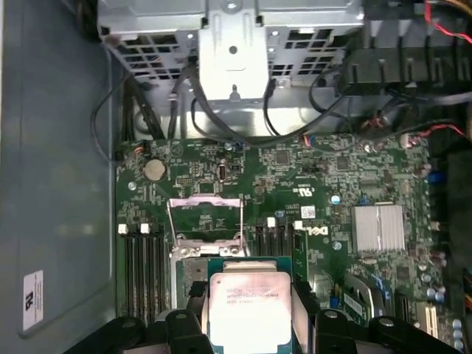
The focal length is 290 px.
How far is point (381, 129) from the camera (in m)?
0.278
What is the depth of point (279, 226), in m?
0.270
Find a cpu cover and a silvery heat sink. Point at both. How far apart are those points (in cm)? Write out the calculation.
Cpu cover: at (205, 215), depth: about 28.0 cm
Silvery heat sink: at (377, 228), depth: about 26.7 cm
Difference across the image: about 16.0 cm
Depth difference = 28.0 - 26.7 = 1.3 cm
Total distance = sqrt(difference across the image^2 + depth difference^2) = sqrt(16.0^2 + 1.3^2) = 16.1 cm
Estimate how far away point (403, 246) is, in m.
0.264
